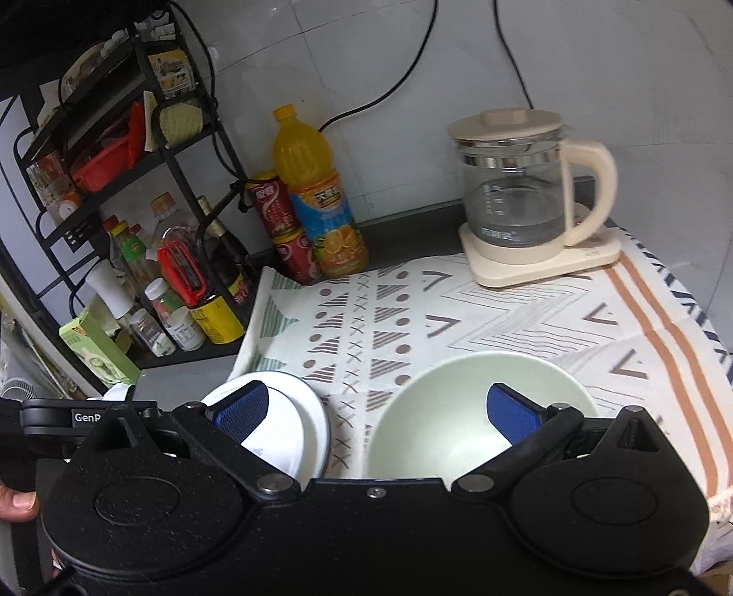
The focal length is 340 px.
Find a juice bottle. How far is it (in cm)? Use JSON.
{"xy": [301, 151], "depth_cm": 42.2}
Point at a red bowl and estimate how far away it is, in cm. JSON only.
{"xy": [108, 164], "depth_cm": 31.9}
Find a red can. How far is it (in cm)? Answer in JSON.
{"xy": [270, 199], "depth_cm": 49.0}
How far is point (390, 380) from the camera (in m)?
0.368
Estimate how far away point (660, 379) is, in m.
0.249
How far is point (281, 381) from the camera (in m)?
0.355
